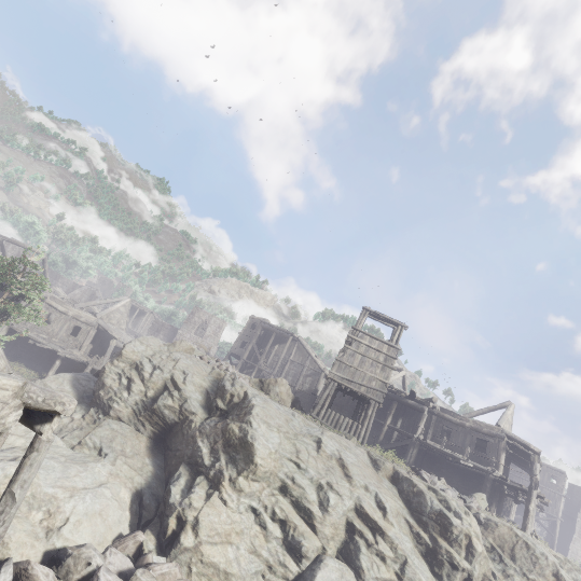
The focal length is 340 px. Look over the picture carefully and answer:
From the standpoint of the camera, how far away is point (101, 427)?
46.5 ft

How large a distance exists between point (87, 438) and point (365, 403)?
16.2m

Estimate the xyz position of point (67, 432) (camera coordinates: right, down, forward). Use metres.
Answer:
(-9.09, 5.88, 13.82)

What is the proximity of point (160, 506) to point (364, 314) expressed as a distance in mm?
16591

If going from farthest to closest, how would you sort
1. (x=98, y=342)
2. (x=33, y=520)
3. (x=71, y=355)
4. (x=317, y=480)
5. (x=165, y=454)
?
(x=98, y=342)
(x=71, y=355)
(x=165, y=454)
(x=317, y=480)
(x=33, y=520)

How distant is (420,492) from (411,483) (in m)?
0.50

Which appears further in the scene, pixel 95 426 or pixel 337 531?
pixel 95 426

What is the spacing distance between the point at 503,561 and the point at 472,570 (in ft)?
9.31

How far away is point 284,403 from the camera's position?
20845mm

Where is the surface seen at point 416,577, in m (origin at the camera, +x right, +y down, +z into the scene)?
(4.40, 10.07, 11.76)

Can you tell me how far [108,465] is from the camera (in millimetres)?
12472

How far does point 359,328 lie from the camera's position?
76.8ft

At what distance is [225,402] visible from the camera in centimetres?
1467

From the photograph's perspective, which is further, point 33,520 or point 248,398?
point 248,398

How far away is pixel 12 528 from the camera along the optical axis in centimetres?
843

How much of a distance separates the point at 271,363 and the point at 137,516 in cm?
3268

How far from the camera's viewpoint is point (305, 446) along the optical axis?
44.5 ft

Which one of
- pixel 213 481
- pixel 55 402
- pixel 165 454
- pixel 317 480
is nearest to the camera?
pixel 55 402

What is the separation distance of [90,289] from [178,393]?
44.8m

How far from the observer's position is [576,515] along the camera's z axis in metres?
52.4

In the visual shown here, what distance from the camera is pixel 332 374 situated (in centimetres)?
2215

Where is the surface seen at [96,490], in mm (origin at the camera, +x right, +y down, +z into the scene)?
(-6221, 6496, 10827)

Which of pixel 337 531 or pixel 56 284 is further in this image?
pixel 56 284
